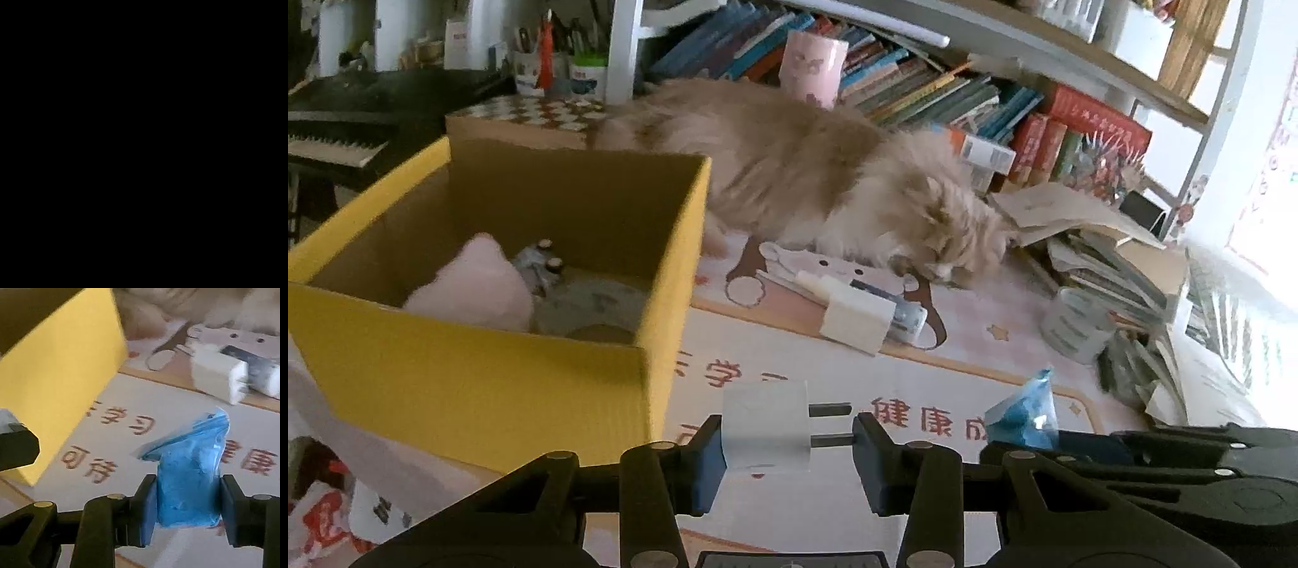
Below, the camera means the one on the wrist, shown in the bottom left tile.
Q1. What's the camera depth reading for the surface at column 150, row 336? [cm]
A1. 45.6 cm.

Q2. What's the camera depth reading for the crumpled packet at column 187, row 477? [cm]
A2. 12.6 cm.

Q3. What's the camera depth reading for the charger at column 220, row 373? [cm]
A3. 30.8 cm.

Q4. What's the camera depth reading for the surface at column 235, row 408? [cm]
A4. 32.3 cm.

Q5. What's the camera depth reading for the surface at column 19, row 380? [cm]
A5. 27.3 cm.

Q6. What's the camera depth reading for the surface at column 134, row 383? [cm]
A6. 38.7 cm.

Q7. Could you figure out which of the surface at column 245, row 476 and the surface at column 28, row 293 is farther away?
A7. The surface at column 28, row 293.

